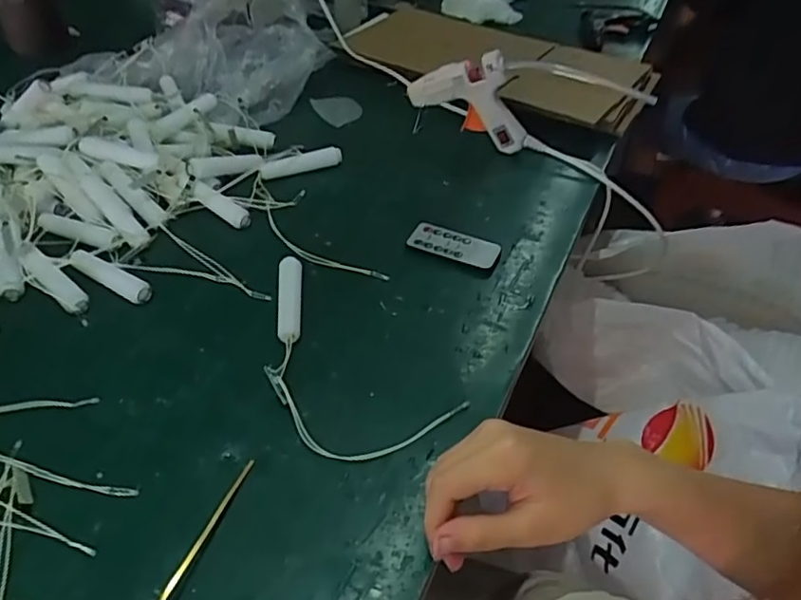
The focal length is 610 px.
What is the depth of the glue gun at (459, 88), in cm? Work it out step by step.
Edge pixels: (484, 54), (514, 153)
Actual span ≈ 11.6 cm
Span in the image = √((514 − 484)² + (153 − 54)²) = 103 px
Distance = focal length × actual span / span in the image = 610 × 11.6 / 103 = 68.7 cm
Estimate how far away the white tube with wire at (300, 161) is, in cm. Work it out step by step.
Edge pixels: (259, 173), (341, 154)
Actual span ≈ 9.2 cm
Span in the image = √((341 − 259)² + (173 − 154)²) = 84 px
Distance = focal length × actual span / span in the image = 610 × 9.2 / 84 = 66.8 cm
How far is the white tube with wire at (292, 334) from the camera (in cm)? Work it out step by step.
Edge pixels: (280, 259), (461, 410)
Actual span ≈ 17.8 cm
Span in the image = √((461 − 280)² + (410 − 259)²) = 236 px
Distance = focal length × actual span / span in the image = 610 × 17.8 / 236 = 46.0 cm
